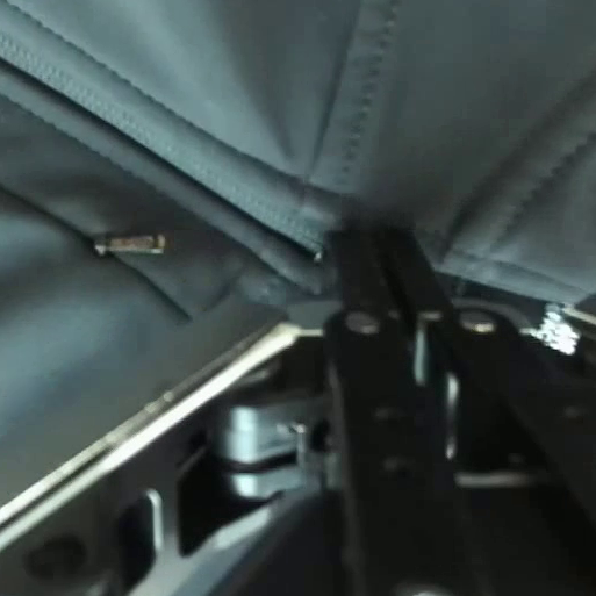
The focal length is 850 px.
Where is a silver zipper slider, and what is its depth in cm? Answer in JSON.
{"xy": [139, 244], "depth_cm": 18.7}
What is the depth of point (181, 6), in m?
0.17
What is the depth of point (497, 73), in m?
0.17
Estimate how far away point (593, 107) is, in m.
0.16
